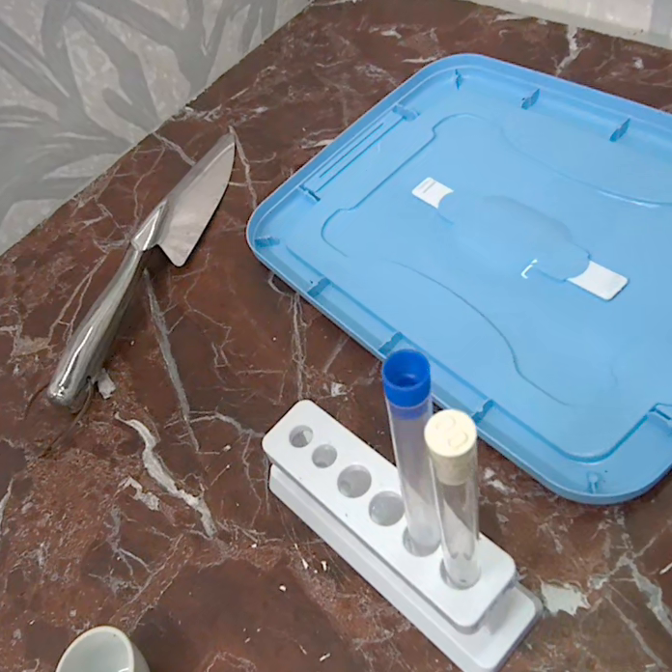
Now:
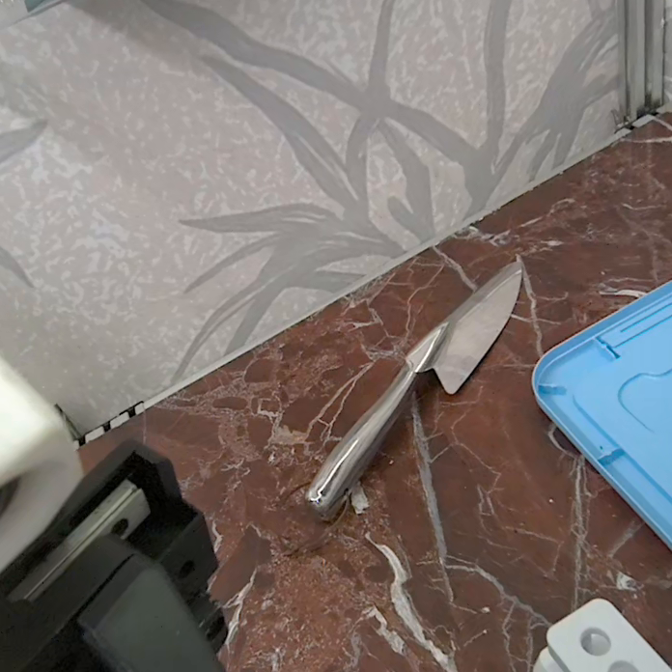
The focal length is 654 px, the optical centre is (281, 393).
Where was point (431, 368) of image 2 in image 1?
[156, 244]
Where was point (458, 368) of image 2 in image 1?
[182, 240]
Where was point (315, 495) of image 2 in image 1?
[57, 391]
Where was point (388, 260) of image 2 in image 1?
[115, 155]
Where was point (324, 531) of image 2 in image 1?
[75, 423]
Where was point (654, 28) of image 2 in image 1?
out of view
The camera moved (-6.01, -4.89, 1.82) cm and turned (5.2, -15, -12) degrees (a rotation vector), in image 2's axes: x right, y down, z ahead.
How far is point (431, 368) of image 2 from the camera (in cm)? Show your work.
In image 1: (156, 244)
Lens distortion: small, but non-square pixels can throw off triangulation
Depth by eye ≈ 52.1 cm
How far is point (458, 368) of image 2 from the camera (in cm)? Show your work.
In image 1: (182, 240)
Lens distortion: small, but non-square pixels can throw off triangulation
Depth by eye ≈ 52.5 cm
